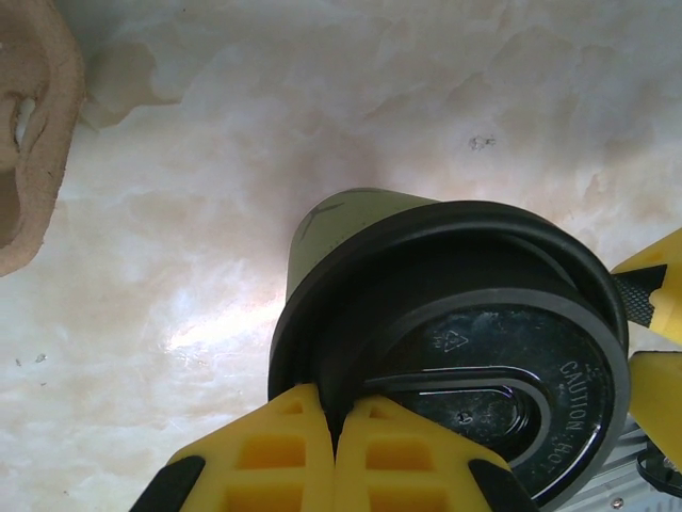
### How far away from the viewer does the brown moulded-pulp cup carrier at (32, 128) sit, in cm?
12.8

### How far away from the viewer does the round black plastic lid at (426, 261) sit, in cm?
8.4

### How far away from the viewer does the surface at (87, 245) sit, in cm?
18.2

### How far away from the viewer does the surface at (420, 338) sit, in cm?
8.3

